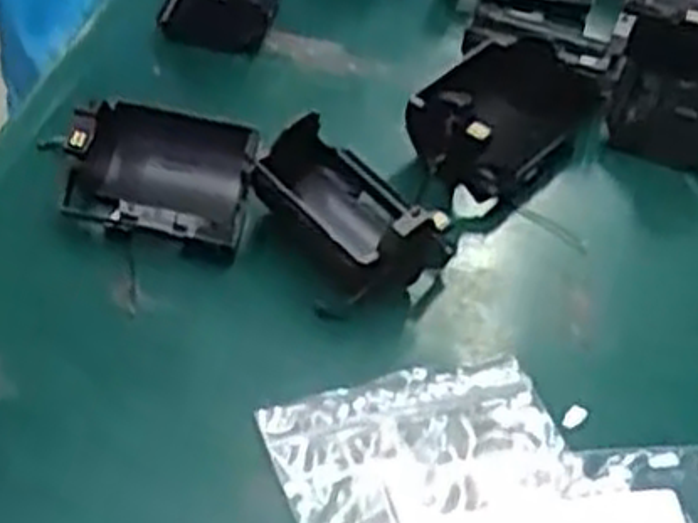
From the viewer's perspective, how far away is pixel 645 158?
52.5cm

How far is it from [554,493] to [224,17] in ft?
0.919

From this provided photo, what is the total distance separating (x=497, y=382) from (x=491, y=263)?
70mm

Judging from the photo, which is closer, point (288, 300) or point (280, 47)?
point (288, 300)

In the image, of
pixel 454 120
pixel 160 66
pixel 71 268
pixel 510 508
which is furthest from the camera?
pixel 160 66

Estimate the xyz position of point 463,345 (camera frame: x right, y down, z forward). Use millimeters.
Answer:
(42, 31, 434)

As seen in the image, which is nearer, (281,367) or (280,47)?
(281,367)

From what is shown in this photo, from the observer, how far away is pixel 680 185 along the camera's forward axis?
520 mm

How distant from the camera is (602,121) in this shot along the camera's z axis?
0.525m

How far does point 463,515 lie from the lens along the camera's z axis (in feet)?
1.228

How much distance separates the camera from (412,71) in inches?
21.77

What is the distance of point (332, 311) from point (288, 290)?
0.019 metres

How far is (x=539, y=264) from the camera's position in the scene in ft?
1.561

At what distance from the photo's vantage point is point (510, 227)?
48.9cm

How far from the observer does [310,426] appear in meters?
0.391

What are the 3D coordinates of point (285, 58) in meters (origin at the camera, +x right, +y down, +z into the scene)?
(-0.031, -0.096, 0.560)

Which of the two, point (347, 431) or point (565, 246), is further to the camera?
point (565, 246)

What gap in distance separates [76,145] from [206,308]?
0.265 feet

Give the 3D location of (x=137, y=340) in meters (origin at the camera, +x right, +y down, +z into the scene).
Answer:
(-0.076, 0.028, 0.413)

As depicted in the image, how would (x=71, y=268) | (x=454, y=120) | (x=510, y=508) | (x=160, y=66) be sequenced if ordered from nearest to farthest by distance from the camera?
(x=510, y=508), (x=71, y=268), (x=454, y=120), (x=160, y=66)

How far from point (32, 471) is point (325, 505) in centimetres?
9.7

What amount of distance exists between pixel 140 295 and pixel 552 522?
167mm

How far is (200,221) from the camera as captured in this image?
0.452 metres
